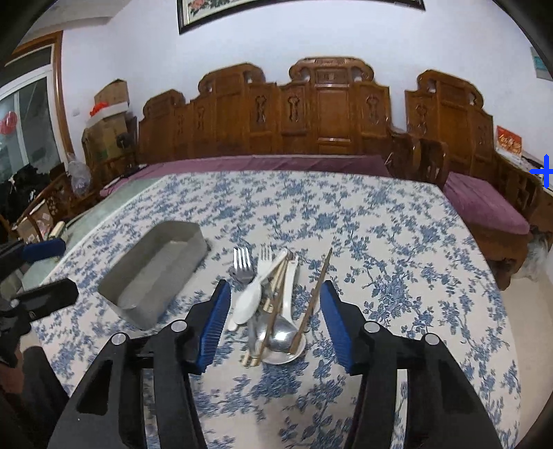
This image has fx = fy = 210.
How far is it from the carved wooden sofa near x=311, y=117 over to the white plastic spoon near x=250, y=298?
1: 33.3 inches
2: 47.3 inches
2: 47.3 inches
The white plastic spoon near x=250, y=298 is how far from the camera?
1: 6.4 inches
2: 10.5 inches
2: 10.5 inches
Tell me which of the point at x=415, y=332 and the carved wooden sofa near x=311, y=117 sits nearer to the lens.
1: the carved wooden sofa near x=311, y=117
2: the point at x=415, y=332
2: the point at x=415, y=332
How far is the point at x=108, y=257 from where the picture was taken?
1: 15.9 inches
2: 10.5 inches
1: 15.9 inches
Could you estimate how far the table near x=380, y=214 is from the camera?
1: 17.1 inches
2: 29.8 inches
1: 17.1 inches
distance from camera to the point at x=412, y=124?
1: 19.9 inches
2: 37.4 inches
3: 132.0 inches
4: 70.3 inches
2: 37.4 inches
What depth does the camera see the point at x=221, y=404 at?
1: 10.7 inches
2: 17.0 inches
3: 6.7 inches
3: 6.7 inches
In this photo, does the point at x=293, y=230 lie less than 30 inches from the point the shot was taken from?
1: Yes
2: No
1: Yes
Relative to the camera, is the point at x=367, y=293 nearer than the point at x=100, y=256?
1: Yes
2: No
1: Yes
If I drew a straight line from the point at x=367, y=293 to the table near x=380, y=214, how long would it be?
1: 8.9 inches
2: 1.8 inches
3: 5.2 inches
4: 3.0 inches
1: 8.9 inches
